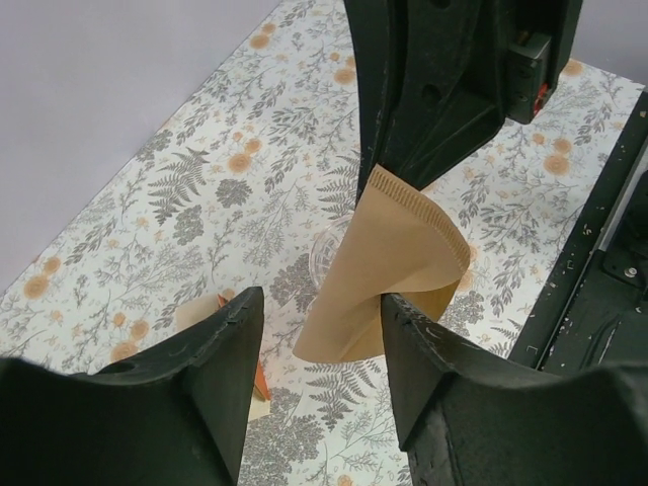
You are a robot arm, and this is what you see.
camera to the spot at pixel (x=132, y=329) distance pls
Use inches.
23.4 inches.

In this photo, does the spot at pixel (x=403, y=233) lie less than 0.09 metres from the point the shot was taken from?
No.

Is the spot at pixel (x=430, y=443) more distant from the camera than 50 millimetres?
Yes.

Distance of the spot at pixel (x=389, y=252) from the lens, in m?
0.158 metres.

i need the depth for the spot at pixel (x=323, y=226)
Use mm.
635 millimetres.

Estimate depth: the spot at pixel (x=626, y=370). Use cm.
3.4 centimetres.

